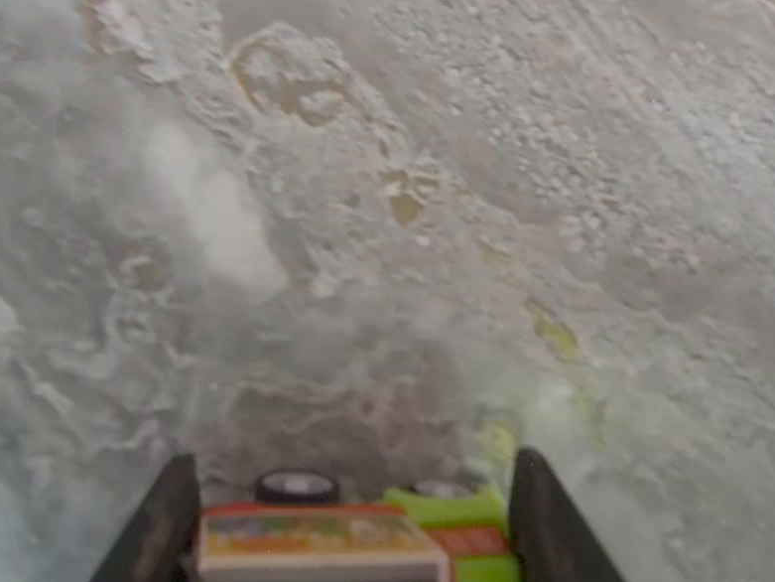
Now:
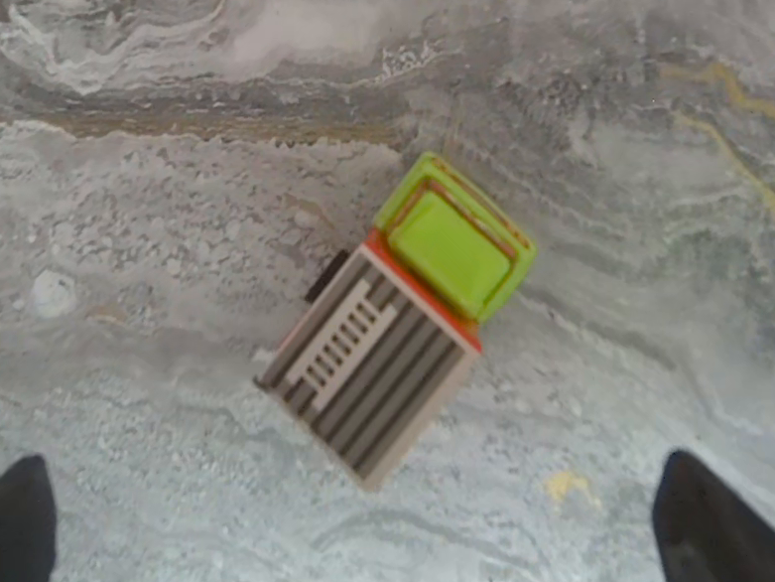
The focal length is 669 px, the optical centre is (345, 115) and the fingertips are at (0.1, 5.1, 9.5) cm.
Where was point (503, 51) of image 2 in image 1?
out of view
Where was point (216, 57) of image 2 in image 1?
out of view
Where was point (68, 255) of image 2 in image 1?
out of view
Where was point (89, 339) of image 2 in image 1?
[746, 14]
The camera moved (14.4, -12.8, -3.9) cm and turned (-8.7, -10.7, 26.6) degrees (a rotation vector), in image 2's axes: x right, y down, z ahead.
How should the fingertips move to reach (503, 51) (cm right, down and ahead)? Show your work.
Match in image 1: out of view, so can't triangulate
Depth by eye: about 14.9 cm
Right of the camera = (x - centre x) * depth / focal length = (503 - 345) * 14.9 / 669 = 3.5 cm
Down from the camera = (y - centre y) * depth / focal length = (51 - 115) * 14.9 / 669 = -1.4 cm
From the fingertips = (right, down, depth) - fingertips = (3.5, -1.4, 14.9) - (0.1, 5.1, 9.5) = (3.4, -6.5, 5.4) cm
Between the fingers? no
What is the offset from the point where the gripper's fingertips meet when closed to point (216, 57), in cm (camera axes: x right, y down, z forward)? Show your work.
Match in image 1: out of view, so can't triangulate
Depth by eye: about 15.6 cm
Right of the camera = (x - centre x) * depth / focal length = (216 - 345) * 15.6 / 669 = -3.0 cm
Down from the camera = (y - centre y) * depth / focal length = (57 - 115) * 15.6 / 669 = -1.4 cm
From the fingertips = (right, down, depth) - fingertips = (-3.0, -1.4, 15.6) - (0.1, 5.1, 9.5) = (-3.1, -6.5, 6.1) cm
Between the fingers? no
